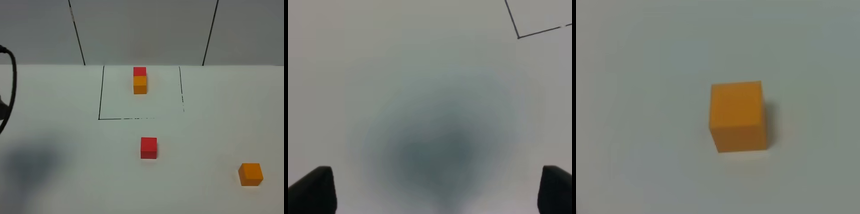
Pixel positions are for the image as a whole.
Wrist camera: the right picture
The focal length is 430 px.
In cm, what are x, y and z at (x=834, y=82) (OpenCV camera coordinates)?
(11.0, -2.2, 39.3)

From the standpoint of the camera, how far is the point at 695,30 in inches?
17.95

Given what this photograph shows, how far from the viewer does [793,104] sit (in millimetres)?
387

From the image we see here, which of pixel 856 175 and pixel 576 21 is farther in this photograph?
pixel 576 21

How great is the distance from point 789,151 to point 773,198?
0.137 feet

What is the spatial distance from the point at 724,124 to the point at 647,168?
0.081 meters

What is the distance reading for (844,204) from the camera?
331 mm

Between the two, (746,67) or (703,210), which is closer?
(703,210)

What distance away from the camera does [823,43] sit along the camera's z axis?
42.1 centimetres

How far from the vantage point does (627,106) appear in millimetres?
413

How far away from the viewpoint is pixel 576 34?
1.565ft

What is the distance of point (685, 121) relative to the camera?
1.295 feet

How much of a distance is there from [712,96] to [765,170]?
0.246 feet

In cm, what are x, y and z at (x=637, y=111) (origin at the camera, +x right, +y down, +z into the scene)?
(-7.4, 0.4, 40.8)

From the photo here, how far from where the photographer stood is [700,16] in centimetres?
46.6

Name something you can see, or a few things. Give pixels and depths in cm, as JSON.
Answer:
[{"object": "matte orange cube", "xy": [736, 115], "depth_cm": 34.4}]

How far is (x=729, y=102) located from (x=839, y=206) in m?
0.118
